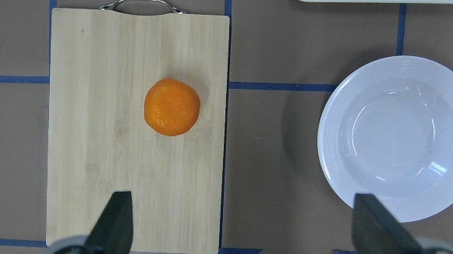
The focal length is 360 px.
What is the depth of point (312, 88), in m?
0.505
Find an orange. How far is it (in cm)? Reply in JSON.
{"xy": [171, 100], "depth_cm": 43.4}
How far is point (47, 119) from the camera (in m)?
0.507
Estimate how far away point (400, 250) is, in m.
0.111
